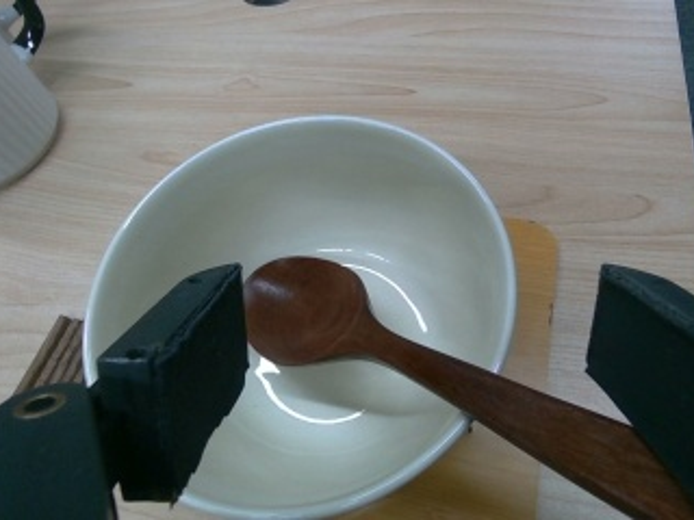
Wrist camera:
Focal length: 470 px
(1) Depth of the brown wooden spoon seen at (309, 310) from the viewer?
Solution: 17 cm
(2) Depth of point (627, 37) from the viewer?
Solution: 25 cm
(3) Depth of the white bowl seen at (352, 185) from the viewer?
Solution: 17 cm
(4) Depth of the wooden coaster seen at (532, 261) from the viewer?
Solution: 19 cm
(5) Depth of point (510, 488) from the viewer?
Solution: 15 cm
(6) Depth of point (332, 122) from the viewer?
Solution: 16 cm
